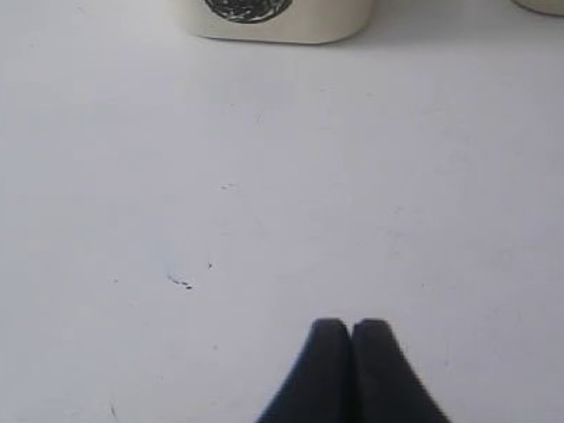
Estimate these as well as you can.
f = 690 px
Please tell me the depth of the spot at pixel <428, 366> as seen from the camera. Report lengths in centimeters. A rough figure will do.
29
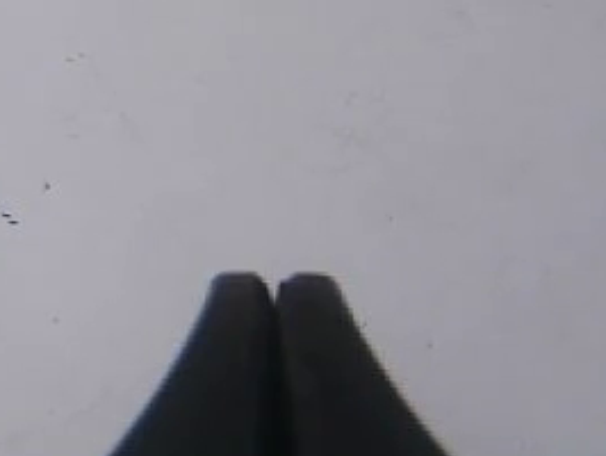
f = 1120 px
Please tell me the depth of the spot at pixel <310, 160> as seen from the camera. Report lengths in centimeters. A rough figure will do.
35
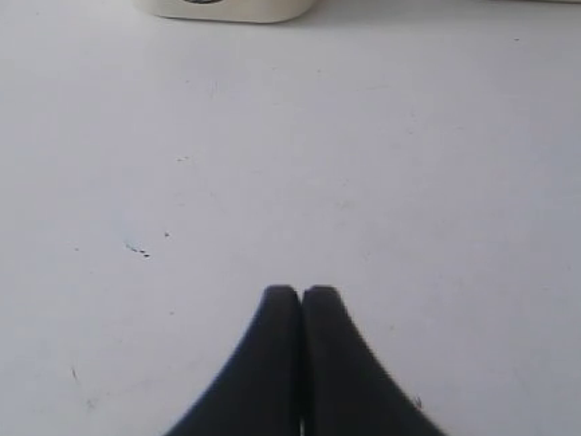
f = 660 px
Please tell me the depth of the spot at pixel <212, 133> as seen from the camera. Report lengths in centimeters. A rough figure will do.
40
